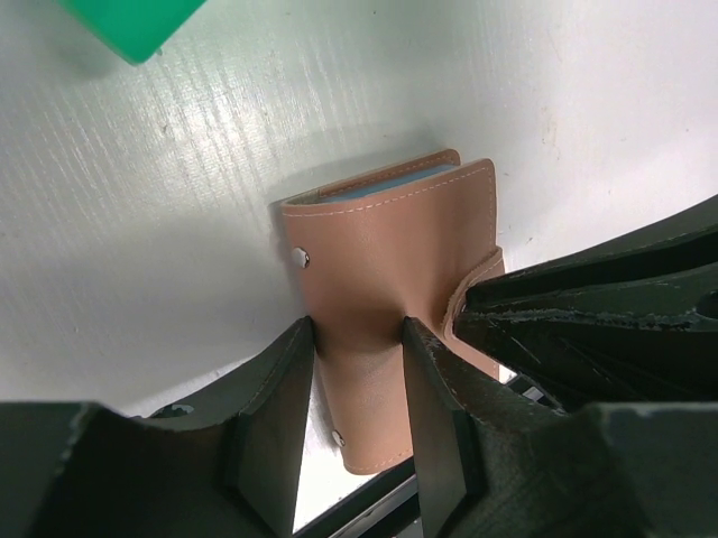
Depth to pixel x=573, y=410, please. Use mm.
129 millimetres.

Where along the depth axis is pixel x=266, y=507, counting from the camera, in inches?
3.1 inches.

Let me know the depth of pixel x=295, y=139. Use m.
0.131 metres.

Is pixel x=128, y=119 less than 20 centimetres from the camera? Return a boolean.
True

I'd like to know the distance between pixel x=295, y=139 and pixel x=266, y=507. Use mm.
97 millimetres.

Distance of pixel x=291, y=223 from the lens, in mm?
129 millimetres.

